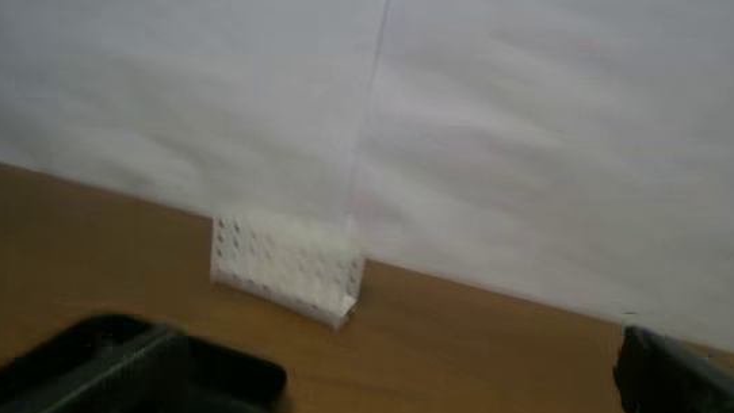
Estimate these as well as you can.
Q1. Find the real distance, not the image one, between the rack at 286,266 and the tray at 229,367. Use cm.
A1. Approx. 15.2 cm

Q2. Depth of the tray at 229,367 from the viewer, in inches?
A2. Approx. 14.5 in

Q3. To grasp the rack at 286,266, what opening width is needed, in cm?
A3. Approx. 10.6 cm

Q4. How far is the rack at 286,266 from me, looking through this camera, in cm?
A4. Approx. 50.2 cm

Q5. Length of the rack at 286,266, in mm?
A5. Approx. 180 mm

